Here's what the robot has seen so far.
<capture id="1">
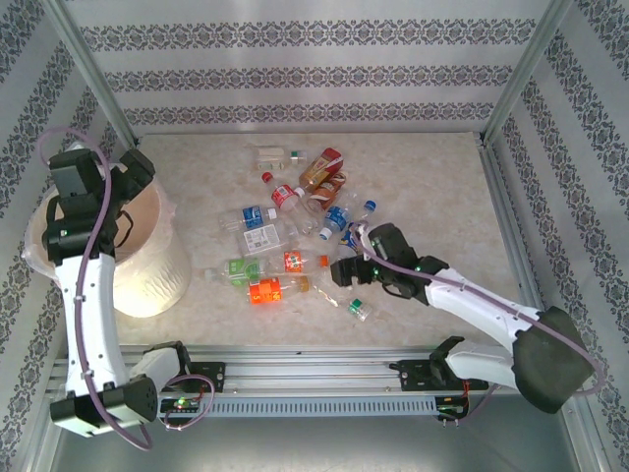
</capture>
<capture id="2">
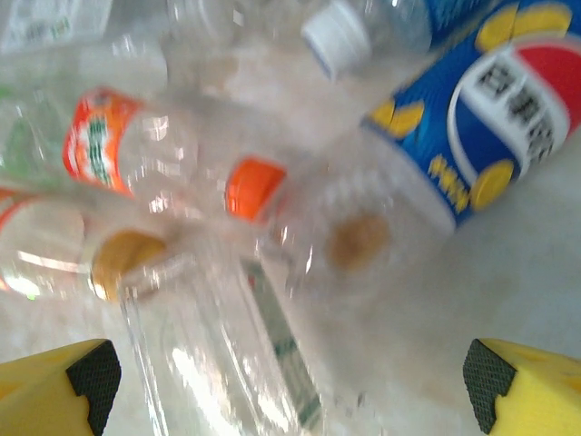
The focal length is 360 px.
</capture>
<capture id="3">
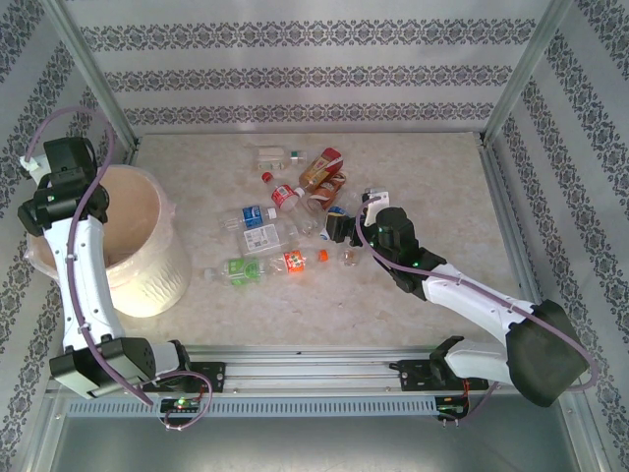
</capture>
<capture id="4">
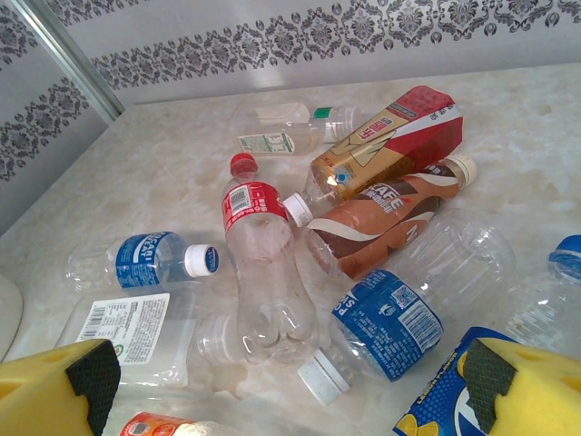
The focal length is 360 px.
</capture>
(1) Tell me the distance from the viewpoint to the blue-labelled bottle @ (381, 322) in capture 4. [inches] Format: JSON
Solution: {"estimate_in": 8.6}
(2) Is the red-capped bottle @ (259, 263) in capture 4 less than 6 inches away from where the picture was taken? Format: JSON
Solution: {"estimate": false}
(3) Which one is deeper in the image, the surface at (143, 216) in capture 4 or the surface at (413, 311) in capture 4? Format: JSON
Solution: {"estimate": "surface at (143, 216) in capture 4"}
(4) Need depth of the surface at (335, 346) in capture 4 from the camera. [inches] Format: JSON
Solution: {"estimate_in": 9.3}
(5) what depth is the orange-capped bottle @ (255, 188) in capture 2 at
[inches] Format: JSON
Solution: {"estimate_in": 6.3}
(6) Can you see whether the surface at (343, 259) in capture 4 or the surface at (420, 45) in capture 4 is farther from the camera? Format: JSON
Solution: {"estimate": "surface at (420, 45) in capture 4"}
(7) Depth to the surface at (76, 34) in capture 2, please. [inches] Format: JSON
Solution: {"estimate_in": 8.0}
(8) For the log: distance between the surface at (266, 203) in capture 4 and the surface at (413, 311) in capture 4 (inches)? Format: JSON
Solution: {"estimate_in": 6.5}
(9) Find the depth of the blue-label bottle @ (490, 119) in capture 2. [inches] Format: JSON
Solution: {"estimate_in": 4.5}
